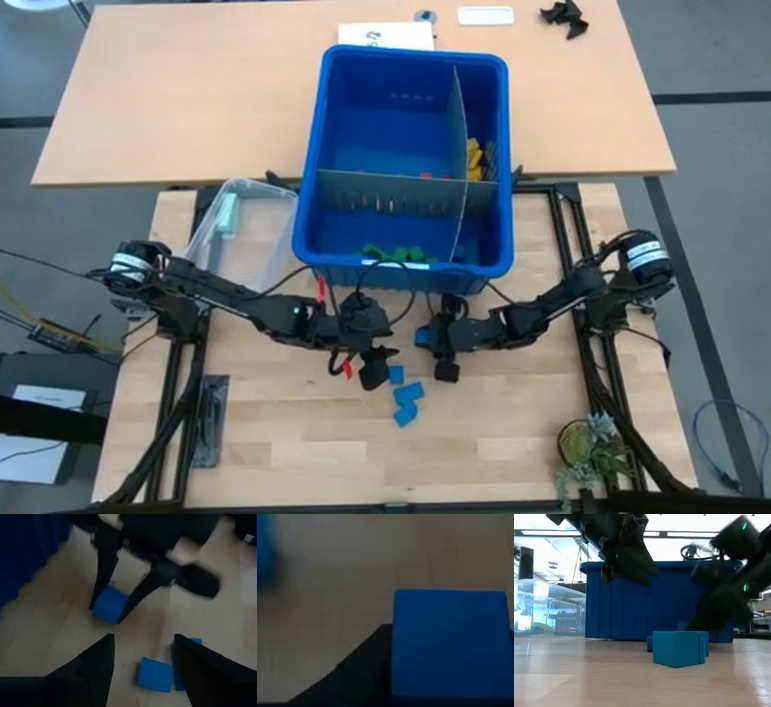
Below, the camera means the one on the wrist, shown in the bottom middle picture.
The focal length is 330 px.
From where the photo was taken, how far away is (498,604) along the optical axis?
0.275ft

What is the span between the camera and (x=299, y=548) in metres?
0.151

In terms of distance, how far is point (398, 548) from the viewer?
153 millimetres

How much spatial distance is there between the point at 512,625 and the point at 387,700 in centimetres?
7.5

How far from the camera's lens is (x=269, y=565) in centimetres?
12.8

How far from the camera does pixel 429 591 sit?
8.7 cm

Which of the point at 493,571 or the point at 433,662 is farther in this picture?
the point at 493,571

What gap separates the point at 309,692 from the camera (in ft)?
0.224

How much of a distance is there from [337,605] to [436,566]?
0.156 ft

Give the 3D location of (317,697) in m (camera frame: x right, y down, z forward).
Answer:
(-0.012, 0.016, 0.065)

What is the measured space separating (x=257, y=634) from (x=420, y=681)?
78 millimetres

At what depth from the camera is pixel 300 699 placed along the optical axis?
6.6 centimetres

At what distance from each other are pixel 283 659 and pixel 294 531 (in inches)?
2.40

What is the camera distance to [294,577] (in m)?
0.144

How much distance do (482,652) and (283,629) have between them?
0.083m

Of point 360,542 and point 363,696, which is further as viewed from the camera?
point 360,542

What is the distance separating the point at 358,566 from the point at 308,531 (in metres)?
0.031

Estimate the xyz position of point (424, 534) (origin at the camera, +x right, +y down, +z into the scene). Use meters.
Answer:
(0.019, -0.037, 0.158)

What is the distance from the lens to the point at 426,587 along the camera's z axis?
14.4cm

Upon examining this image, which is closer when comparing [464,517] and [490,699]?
[490,699]

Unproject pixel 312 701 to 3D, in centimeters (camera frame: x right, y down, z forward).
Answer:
(-1.3, 1.6, 6.2)
